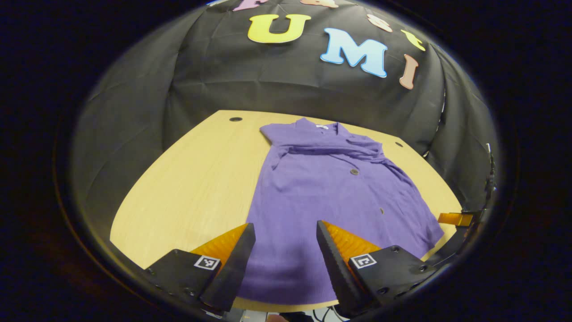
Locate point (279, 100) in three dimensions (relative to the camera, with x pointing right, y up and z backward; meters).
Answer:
(-0.034, 0.385, -0.690)

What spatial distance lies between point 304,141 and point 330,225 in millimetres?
293

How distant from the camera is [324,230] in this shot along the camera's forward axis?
120mm

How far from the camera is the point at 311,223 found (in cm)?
22.0

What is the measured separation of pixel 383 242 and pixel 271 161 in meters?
0.314

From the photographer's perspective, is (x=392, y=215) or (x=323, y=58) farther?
(x=323, y=58)

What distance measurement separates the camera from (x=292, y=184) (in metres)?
0.288

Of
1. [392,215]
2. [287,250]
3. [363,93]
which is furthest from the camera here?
[363,93]

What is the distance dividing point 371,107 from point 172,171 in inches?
36.90

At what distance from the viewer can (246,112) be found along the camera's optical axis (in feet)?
2.225

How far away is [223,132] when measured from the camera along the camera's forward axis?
0.455m

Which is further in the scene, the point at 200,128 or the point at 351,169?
the point at 200,128

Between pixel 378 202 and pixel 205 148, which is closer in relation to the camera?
pixel 378 202

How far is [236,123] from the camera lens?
54.1 centimetres

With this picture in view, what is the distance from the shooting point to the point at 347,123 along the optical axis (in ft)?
2.426

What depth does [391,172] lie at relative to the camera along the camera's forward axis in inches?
14.32

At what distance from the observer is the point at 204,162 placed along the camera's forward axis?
1.027 feet

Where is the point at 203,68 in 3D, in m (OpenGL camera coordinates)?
(-0.483, 0.642, -0.548)

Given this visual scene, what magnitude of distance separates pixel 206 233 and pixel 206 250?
0.417ft

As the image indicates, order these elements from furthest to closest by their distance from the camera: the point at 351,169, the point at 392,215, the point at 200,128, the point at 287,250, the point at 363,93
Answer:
the point at 363,93, the point at 200,128, the point at 351,169, the point at 392,215, the point at 287,250

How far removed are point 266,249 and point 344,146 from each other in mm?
357

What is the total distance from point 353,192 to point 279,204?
16.6 cm

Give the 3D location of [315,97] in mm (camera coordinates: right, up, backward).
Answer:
(152, 394, -656)
